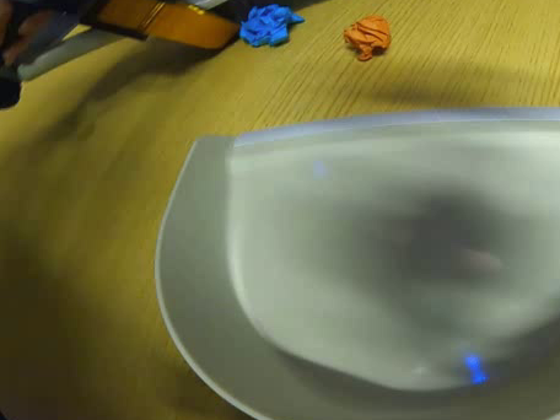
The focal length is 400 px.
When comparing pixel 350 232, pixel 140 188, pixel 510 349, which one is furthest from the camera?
pixel 140 188

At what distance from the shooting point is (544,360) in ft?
0.35

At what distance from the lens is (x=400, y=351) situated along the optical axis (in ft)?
0.43

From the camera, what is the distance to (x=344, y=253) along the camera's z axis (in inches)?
6.25

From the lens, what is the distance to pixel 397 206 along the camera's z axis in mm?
156

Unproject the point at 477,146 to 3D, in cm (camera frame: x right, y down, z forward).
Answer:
(8.1, -3.3, 14.9)

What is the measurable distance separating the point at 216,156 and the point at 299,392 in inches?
5.11

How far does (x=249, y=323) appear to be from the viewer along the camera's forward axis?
0.535 feet

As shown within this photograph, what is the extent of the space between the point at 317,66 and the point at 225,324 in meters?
0.17

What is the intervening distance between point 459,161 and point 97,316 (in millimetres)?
214

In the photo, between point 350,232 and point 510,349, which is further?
point 350,232

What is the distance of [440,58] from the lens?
0.654 ft

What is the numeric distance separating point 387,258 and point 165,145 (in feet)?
0.54

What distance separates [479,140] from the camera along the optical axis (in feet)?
0.49

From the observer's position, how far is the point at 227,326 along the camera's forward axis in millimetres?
155

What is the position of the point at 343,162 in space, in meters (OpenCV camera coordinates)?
(0.027, -0.024, 0.173)

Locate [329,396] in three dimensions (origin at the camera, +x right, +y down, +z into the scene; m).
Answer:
(0.014, 0.077, 0.129)

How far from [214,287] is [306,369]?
5.6cm

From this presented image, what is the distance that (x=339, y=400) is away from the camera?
127 millimetres

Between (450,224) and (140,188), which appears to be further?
(140,188)

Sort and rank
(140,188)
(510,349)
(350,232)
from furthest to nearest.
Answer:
(140,188) → (350,232) → (510,349)

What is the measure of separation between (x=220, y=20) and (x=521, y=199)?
235mm

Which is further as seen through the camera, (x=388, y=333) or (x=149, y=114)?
(x=149, y=114)
